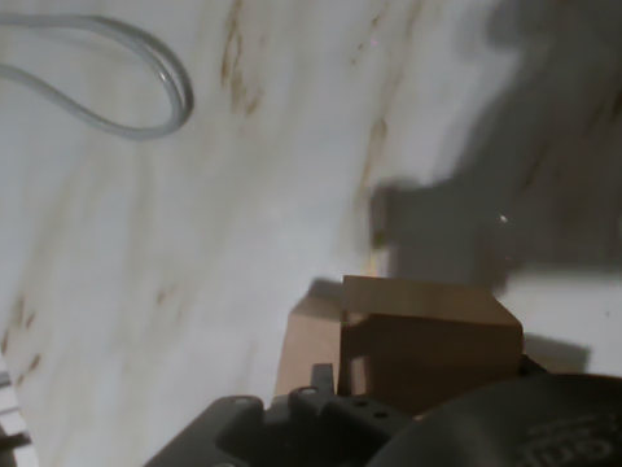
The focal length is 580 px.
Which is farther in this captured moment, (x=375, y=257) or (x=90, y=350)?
(x=90, y=350)

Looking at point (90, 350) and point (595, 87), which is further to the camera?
point (90, 350)

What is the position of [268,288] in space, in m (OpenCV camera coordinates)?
(-0.028, 0.037, 0.395)

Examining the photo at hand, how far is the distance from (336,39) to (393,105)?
5.7 centimetres

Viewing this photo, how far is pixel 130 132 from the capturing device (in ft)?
1.32

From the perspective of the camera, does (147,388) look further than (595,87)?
Yes

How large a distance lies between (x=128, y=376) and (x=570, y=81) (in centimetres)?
35.1

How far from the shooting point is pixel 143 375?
41.3 cm

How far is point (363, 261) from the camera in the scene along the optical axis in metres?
0.38

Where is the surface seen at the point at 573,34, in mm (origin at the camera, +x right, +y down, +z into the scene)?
(159, -121, 356)

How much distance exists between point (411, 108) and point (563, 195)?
10.8cm

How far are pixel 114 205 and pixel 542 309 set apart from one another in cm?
29.2

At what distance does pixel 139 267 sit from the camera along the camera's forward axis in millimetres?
409

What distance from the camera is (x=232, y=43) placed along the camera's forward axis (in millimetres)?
389

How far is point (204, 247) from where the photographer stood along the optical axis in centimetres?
40.1

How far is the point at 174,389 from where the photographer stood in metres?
0.41

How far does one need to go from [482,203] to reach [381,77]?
0.337 ft

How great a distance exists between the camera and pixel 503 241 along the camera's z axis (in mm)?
370

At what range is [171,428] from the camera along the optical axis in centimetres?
41.2

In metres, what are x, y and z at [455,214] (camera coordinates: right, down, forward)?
(0.092, -0.012, 0.373)

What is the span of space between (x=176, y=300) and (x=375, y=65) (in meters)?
0.21
